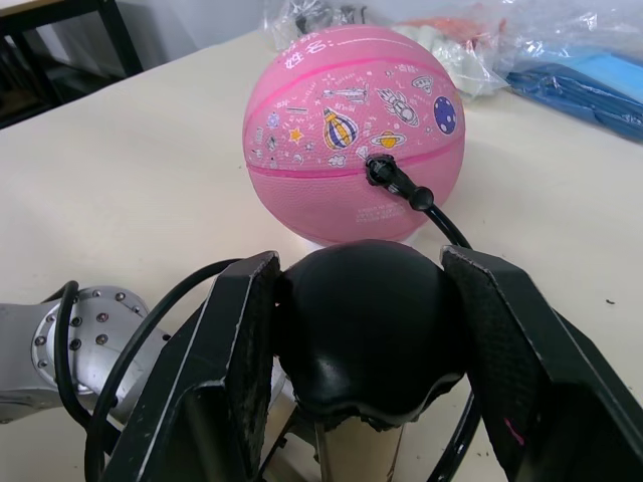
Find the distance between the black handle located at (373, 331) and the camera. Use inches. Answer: ~2.9 inches
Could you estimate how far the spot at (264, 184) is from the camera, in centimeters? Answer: ~29.0 centimeters
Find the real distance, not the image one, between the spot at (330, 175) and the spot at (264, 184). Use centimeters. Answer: ~5.6 centimeters
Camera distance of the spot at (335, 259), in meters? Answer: ~0.091 meters
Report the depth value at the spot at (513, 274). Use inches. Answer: ~2.9 inches
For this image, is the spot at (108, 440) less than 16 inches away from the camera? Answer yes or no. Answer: Yes
